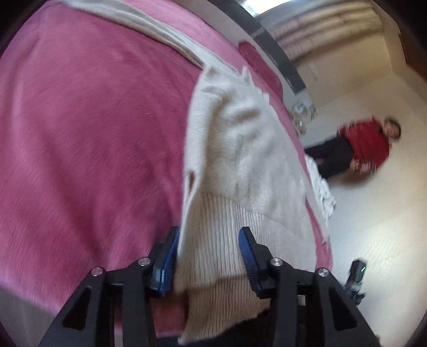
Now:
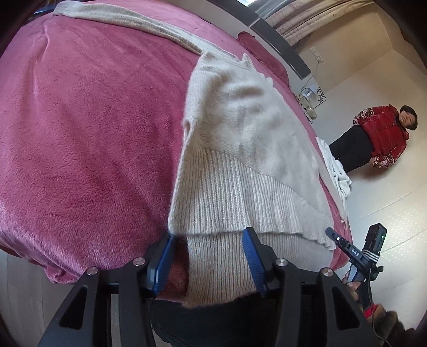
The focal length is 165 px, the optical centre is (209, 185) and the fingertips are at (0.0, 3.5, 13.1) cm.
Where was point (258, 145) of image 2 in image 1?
[253, 180]
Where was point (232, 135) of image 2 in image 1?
[229, 172]
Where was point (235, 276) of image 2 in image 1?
[229, 310]
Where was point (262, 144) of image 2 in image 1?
[256, 178]
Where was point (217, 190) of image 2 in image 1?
[213, 239]
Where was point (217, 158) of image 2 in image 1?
[213, 203]
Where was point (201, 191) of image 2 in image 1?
[199, 243]
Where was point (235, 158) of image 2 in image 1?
[231, 201]
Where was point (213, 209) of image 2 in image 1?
[210, 260]
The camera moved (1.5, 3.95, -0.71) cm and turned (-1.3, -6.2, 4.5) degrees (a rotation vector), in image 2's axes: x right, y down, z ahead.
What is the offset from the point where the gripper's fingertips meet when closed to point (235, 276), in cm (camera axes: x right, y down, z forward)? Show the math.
In image 1: (229, 310)
Lens distortion: too large to triangulate
Depth by eye ≈ 12.7 cm
Right of the camera ≈ 2.3 cm
Down from the camera ≈ 8.0 cm
From the fingertips = (right, down, depth) − fingertips = (2.3, 8.0, 12.7) − (0.0, 3.5, 13.1) = (2.3, 4.5, -0.4) cm
If I closed now, would that point be between the fingertips? no
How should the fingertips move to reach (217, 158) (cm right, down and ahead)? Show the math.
In image 1: (213, 203)
Lens distortion: small
Corrected for the turn = (213, 203) rotated by (1.3, 6.2, -4.5) degrees = (232, 198)
Parallax in y = 198 − 158 = 40 px
Pixels from centre = 198 − 185 = 13 px
Depth = (focal length × move down − pixels from centre × move ahead) ÷ parallax = (165 × 3.95 − 13 × (-0.71)) ÷ 40 = (651.75 − (-9.23)) ÷ 40 = 660.98 ÷ 40 = 16.5 cm
Right of the camera = (x − centre x) × depth ÷ focal length = (217 − 209) × 16.5 ÷ 165 = 0.8 cm
Down from the camera = (y − centre y) × depth ÷ focal length = (158 − 185) × 16.5 ÷ 165 = -2.7 cm
From the fingertips = (right, down, depth) − fingertips = (0.8, -2.7, 16.5) − (0.0, 3.5, 13.1) = (0.8, -6.2, 3.4) cm
If I closed now, would that point be between the fingertips? no
